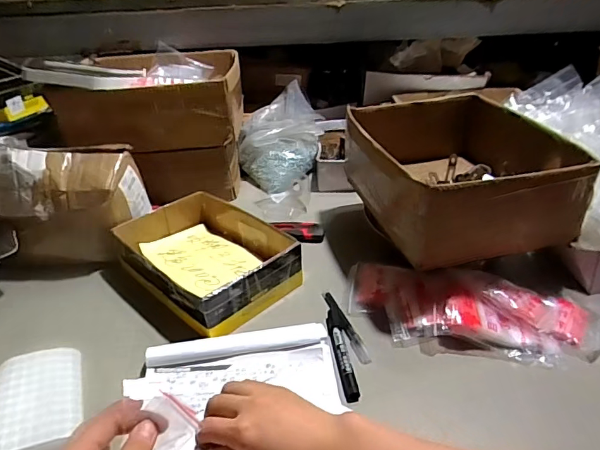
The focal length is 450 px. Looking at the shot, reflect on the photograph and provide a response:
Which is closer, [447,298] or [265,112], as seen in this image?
[447,298]

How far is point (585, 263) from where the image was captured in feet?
1.994

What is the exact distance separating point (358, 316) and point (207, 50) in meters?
0.653

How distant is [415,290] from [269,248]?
22.8 cm

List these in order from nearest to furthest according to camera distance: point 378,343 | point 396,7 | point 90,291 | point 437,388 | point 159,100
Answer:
point 437,388 < point 378,343 < point 90,291 < point 159,100 < point 396,7

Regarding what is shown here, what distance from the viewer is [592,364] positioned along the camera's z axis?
0.517 m

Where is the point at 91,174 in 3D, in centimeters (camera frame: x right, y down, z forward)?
(-30.5, -7.3, 65.7)

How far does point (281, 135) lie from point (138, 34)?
1.175 ft

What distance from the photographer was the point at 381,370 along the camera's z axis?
52.1cm

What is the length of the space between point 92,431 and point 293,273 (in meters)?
0.343

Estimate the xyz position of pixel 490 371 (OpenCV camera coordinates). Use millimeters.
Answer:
(220, 169, 518)

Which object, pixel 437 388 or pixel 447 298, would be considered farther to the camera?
pixel 447 298

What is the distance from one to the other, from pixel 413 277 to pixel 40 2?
899 mm

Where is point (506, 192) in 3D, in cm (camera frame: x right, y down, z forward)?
(24.1, -3.8, 52.5)

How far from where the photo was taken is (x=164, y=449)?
1.470ft

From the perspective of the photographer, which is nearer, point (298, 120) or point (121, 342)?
point (121, 342)

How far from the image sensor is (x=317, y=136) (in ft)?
3.118

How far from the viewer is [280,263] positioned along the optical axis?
61.4 cm

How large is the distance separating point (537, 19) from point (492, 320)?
71.2cm

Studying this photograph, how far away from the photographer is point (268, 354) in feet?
1.762

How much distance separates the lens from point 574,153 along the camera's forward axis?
58.3cm

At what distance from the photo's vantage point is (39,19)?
91.5cm

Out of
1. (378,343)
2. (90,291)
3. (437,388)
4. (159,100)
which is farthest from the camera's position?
(159,100)
